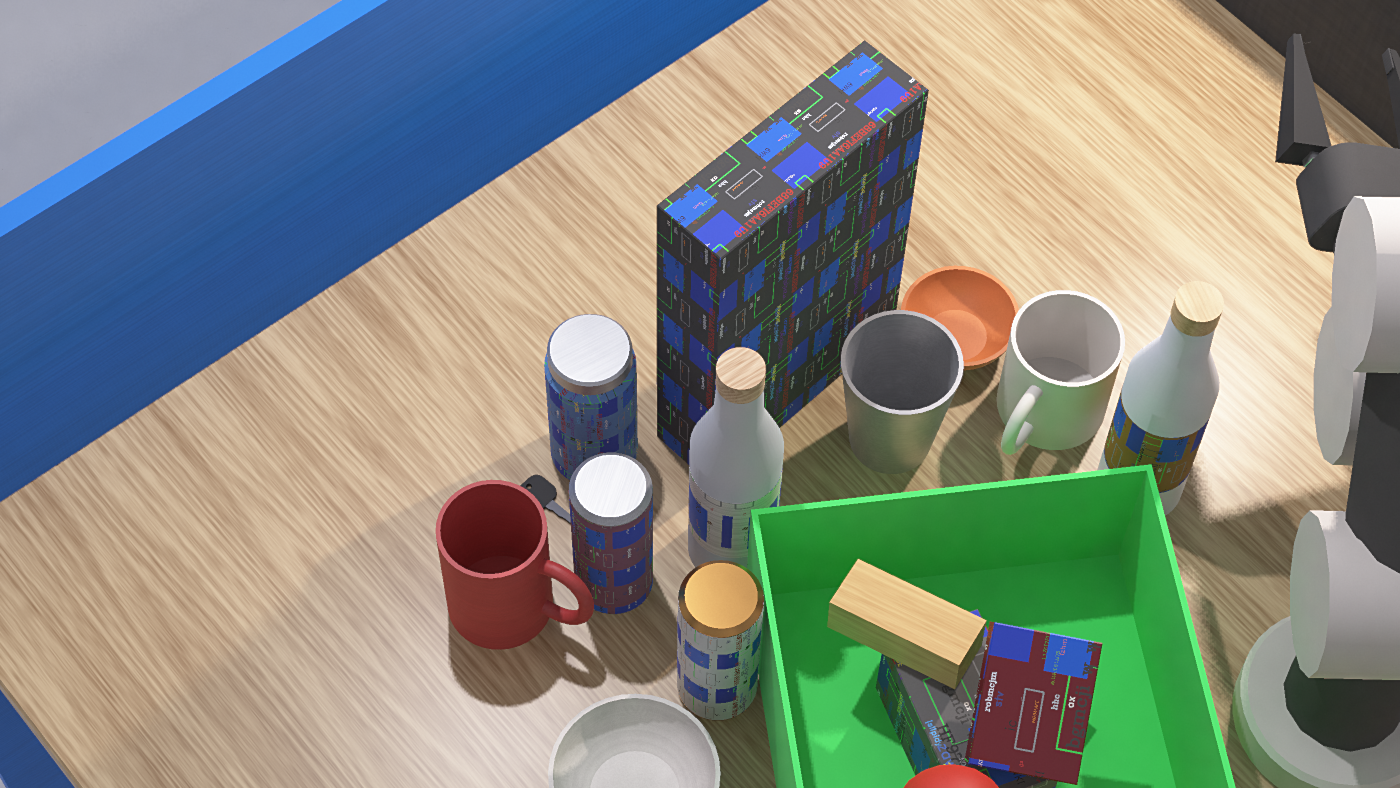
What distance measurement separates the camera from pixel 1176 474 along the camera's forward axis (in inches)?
66.47

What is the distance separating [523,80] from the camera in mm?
1935

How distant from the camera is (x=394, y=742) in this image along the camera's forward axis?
164.8cm

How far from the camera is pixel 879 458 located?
1.735 m

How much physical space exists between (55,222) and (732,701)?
54.5 cm

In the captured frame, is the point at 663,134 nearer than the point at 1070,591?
No

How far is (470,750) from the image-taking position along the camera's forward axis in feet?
5.399

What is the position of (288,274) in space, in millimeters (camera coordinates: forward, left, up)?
(1901, 309, 90)

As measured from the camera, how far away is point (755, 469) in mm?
1586

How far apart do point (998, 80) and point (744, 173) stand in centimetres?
45.4

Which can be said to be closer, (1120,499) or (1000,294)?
(1120,499)

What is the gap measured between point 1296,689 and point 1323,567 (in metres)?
0.155

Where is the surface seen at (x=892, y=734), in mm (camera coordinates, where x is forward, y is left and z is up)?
(1652, -126, -222)

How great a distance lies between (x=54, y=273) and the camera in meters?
1.706

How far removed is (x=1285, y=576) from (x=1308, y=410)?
0.135m

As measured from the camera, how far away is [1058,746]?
1531 mm

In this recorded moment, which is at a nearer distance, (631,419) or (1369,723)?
(1369,723)
